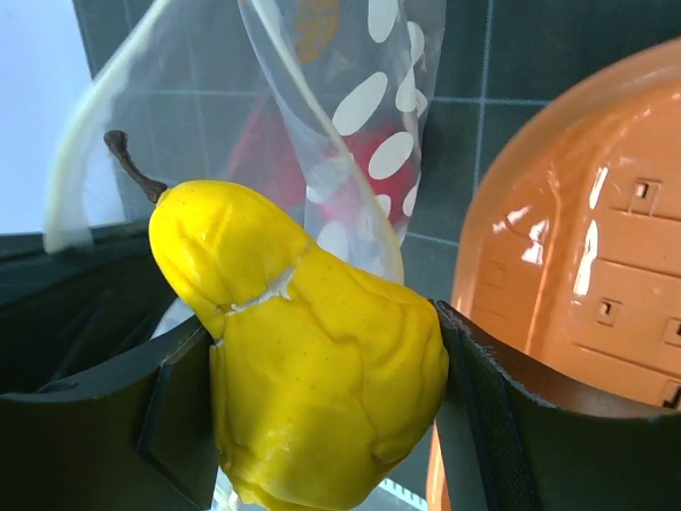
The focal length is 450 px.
Question: Can you tell how far the point at x=31, y=107 is from the camera? Answer in centimetres.
Answer: 58.4 centimetres or so.

Question: The point at x=647, y=8 further away than the point at x=399, y=368?
Answer: Yep

Question: Can you tell me whether the point at x=59, y=252 or the point at x=203, y=335 is closer to the camera?
Answer: The point at x=203, y=335 is nearer.

Question: Which is at less depth: the point at x=348, y=419 or the point at x=98, y=291?
Answer: The nearer one is the point at x=348, y=419.

Question: Find the distance between the point at x=348, y=419 and the point at x=31, y=107. Answer in centimetres.
Answer: Close to 67.6 centimetres.

Question: Determine the distance from the point at x=399, y=368 to the point at x=98, y=291. Answer in centimetres.
Answer: Roughly 9.1 centimetres in a straight line.

